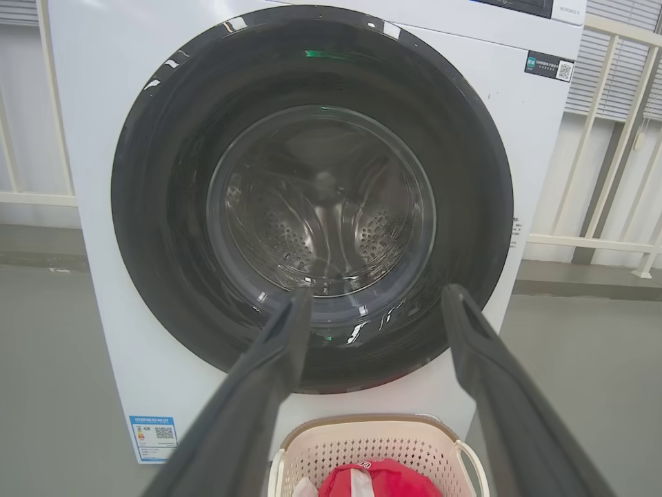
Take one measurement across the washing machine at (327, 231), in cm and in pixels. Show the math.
Physical size ≈ 58.5 cm
Opposite edges: (83, 231), (528, 231)
Size in the image = 528 - 83 = 445 px
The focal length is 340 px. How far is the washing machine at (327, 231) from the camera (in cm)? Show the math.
Depth = focal length × physical size / size in the image = 340 × 58.5 / 445 = 44.7 cm
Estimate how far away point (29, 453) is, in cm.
54.9
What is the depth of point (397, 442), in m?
0.562
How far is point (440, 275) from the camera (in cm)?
46.4
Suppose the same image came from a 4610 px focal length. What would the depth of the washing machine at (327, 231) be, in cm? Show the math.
Depth = focal length × physical size / size in the image = 4610 × 58.5 / 445 = 606.0 cm
